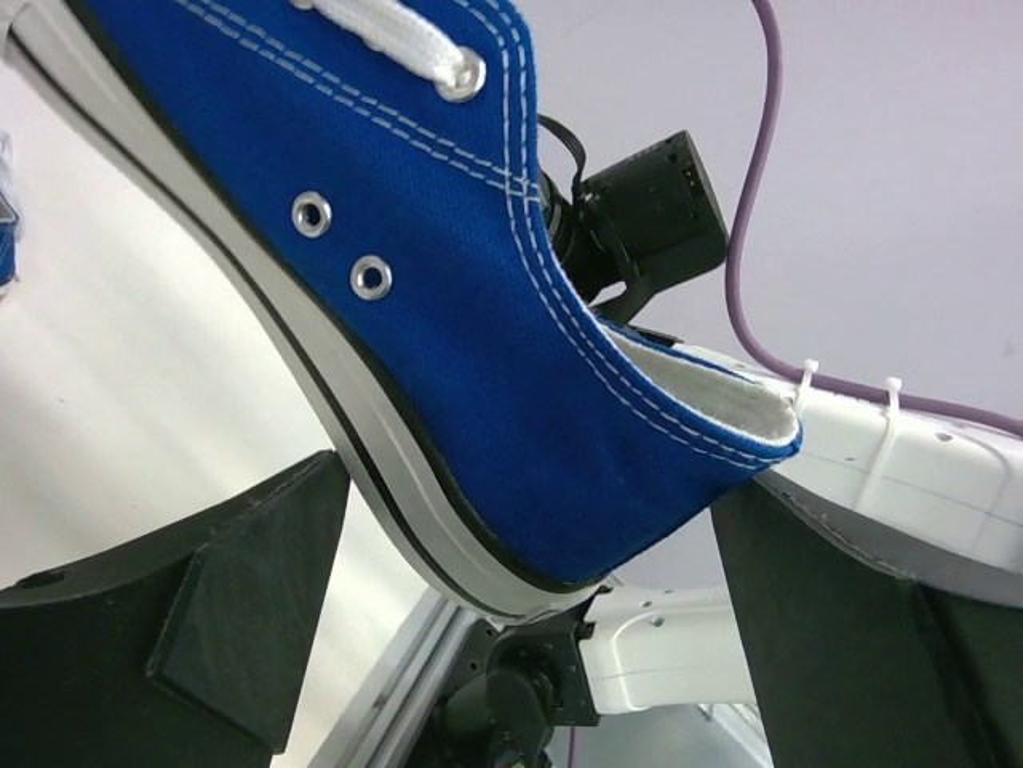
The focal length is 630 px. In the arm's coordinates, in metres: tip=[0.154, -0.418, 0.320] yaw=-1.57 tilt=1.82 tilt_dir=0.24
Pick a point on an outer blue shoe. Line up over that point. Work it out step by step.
Outer blue shoe: at (523, 444)
Where the gripper would land: below the image
Gap right in the image ≈ -0.014 m
Gap up in the image ≈ -0.023 m, after correcting for the viewing angle (in raw pixels, the point is above the landing spot)
Image right, in the arm's axes = (cos(yaw), sin(yaw)) = (cos(-1.57), sin(-1.57)) = (0.001, -1.000)
Image up, in the arm's axes = (-sin(yaw), cos(yaw)) = (1.000, 0.001)
Move = gap right × image right + gap up × image up = -0.014 × (0.001, -1.000) + (-0.023) × (1.000, 0.001) = (-0.023, 0.014) m
Target = tip + move = (0.154, -0.418) + (-0.023, 0.014) = (0.131, -0.404) m
Length of the move = √((-0.023)² + 0.014²) = 0.027 m
Already lined up (within 0.02 m)? 0.027 ≥ 0.02, so no
